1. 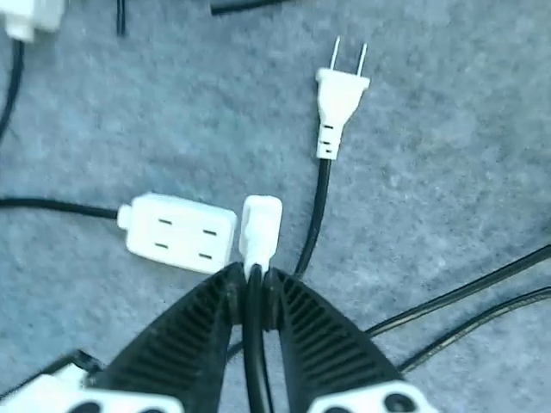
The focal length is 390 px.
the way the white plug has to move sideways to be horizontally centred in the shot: right.
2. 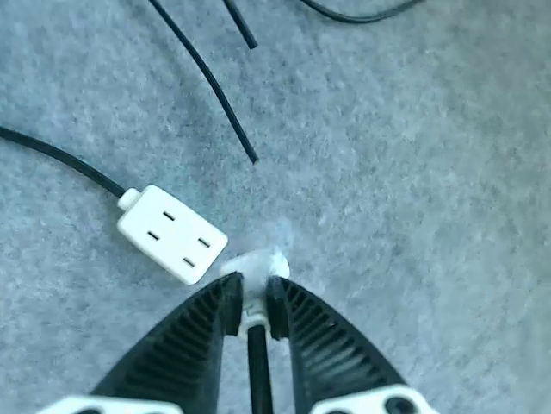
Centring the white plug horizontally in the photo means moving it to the right.
